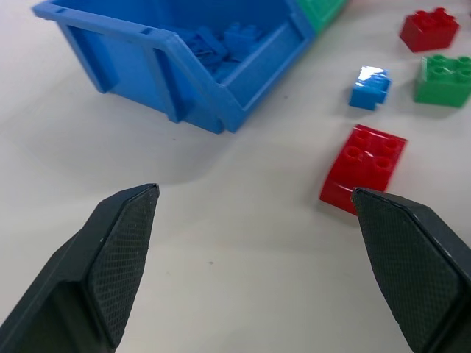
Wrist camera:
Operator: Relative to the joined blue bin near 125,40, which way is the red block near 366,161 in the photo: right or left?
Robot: Right
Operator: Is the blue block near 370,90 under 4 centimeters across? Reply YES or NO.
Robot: YES
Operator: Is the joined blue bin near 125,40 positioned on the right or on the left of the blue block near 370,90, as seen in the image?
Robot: Left
